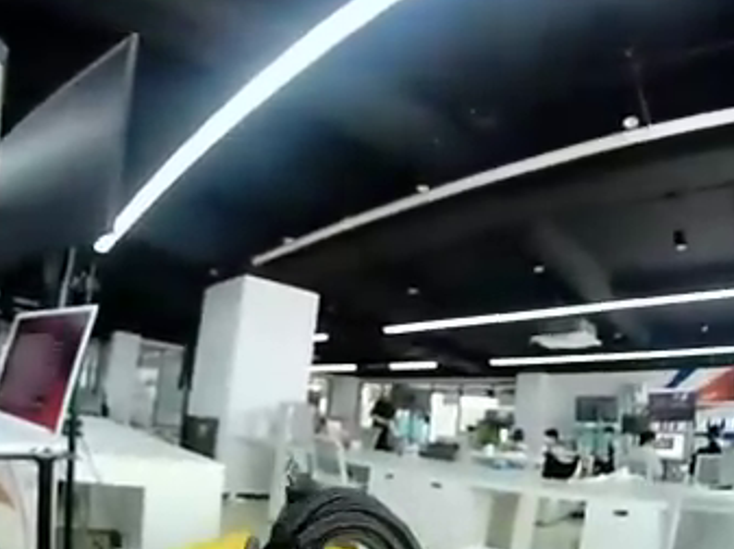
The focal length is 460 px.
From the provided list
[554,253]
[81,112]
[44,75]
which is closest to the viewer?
[81,112]

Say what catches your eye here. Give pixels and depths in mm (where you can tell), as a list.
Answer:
- black cable (295,541)
- laptop (29,364): 693 mm

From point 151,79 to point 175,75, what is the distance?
163mm

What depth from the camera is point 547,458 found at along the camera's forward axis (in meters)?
2.785

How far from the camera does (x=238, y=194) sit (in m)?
3.775

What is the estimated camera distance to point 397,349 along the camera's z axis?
5.569m

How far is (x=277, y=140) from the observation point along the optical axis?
309.4cm

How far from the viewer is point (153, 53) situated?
222.0 centimetres

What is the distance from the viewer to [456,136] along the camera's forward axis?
289.2 cm

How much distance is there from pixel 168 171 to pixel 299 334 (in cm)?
267.2

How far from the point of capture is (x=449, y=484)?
8.247 ft

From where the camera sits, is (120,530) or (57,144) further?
(120,530)

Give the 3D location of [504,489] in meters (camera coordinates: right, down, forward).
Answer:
(0.815, 1.159, 2.310)

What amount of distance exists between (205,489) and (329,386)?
3491 mm

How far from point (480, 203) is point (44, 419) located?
329.1cm

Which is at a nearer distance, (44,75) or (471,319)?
(44,75)

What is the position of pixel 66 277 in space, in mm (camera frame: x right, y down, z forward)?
(-590, -11, 775)

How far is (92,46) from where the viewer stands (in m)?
2.081
